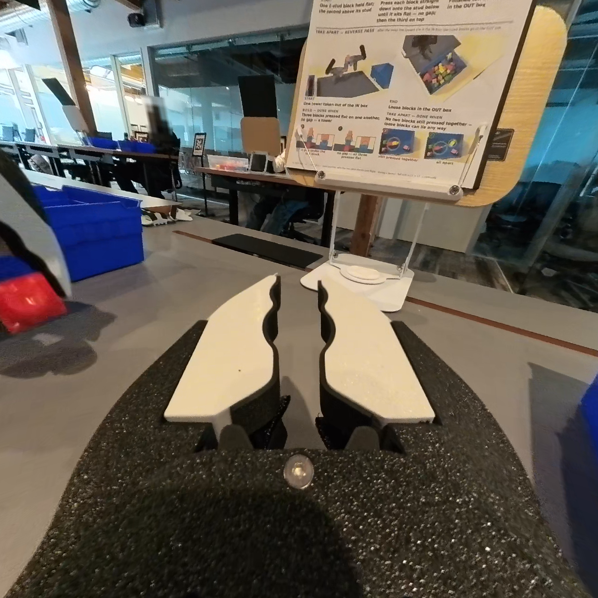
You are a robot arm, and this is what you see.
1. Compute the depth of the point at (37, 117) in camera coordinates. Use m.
4.641 meters
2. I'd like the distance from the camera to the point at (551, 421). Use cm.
21.9 centimeters
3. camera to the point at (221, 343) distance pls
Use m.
0.084 meters
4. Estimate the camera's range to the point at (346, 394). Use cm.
6.7 centimeters
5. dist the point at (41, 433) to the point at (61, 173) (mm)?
5179 millimeters
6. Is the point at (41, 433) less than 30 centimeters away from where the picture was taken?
yes
